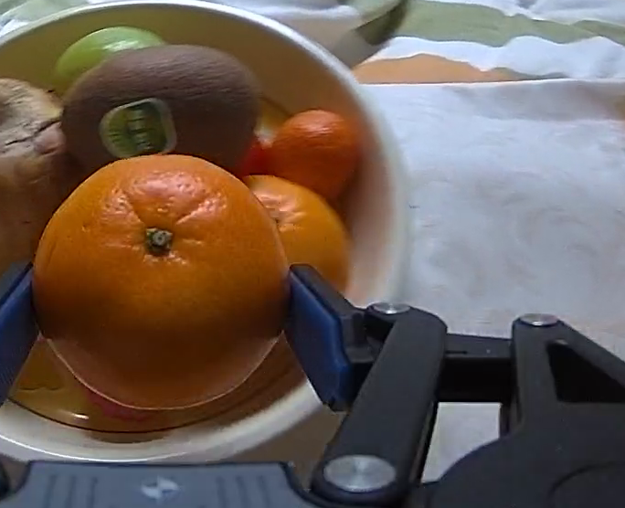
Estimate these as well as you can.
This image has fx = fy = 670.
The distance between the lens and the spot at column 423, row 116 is 12.0 in.
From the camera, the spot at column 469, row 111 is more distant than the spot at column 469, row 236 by 1.7 in.
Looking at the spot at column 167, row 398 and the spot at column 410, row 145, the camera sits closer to the spot at column 167, row 398.
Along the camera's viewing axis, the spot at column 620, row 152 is 11.7 in out.
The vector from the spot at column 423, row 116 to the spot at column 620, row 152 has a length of 3.9 in.
